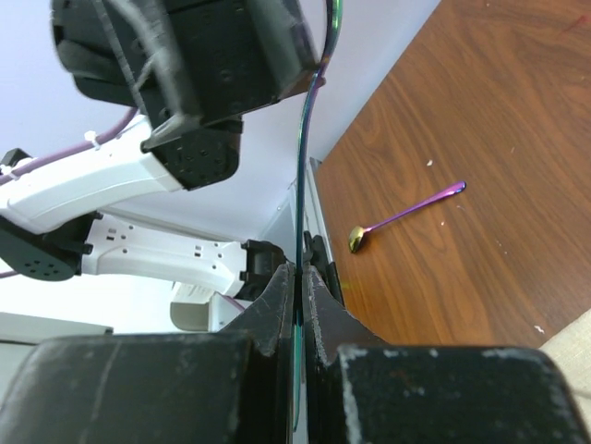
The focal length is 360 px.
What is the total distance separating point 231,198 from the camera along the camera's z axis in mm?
817

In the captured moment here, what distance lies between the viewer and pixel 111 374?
32 millimetres

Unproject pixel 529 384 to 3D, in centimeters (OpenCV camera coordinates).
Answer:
(2.0, 1.4, 3.1)

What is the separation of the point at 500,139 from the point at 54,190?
0.437 metres

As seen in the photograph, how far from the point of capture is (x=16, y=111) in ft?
1.910

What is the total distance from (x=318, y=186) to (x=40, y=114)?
0.489 meters

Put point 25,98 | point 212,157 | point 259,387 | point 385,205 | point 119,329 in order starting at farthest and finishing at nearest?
point 119,329 → point 25,98 → point 385,205 → point 212,157 → point 259,387

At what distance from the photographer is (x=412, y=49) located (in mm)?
551

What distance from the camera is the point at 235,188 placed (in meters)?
0.794

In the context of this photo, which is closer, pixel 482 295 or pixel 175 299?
pixel 482 295

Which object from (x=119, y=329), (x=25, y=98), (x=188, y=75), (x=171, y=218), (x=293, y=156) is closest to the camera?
(x=188, y=75)

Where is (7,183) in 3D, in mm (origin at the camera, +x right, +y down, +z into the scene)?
(-279, -42, 339)

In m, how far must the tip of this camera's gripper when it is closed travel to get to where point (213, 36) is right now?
0.114

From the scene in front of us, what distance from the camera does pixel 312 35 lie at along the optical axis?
56.9 cm

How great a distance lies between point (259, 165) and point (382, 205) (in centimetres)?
32.7

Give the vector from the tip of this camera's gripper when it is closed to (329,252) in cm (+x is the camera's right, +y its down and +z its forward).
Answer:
(4.5, 2.4, 45.9)

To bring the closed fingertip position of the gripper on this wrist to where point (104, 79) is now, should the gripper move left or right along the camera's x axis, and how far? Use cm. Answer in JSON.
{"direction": "left", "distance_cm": 13.4}

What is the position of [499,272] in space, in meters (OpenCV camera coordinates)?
(0.183, 0.042, 0.337)

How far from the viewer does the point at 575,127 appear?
0.310 m

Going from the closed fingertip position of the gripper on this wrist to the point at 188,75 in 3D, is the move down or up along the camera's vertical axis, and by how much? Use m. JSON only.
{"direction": "up", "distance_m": 0.089}

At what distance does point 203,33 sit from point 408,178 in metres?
0.369

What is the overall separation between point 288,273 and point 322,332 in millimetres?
52

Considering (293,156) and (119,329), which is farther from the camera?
(119,329)

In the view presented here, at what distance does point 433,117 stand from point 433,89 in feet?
0.146

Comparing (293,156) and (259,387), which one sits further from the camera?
(293,156)

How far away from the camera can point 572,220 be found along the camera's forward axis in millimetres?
293

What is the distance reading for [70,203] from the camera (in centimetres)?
34.1
